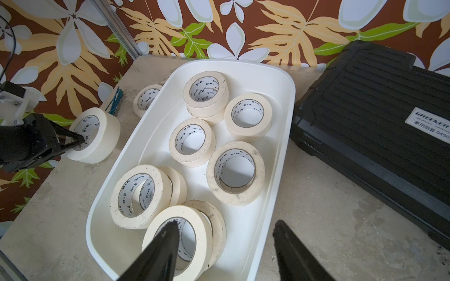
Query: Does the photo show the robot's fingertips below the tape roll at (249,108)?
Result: yes
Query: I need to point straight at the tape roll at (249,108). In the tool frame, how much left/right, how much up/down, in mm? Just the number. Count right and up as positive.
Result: (67, -35)
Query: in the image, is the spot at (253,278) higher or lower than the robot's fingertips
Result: lower
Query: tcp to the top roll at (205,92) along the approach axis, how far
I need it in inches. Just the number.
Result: 16.2
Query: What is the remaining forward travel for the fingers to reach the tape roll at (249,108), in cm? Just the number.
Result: 36.5
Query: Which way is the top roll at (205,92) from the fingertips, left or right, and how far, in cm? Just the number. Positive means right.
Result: -5.8
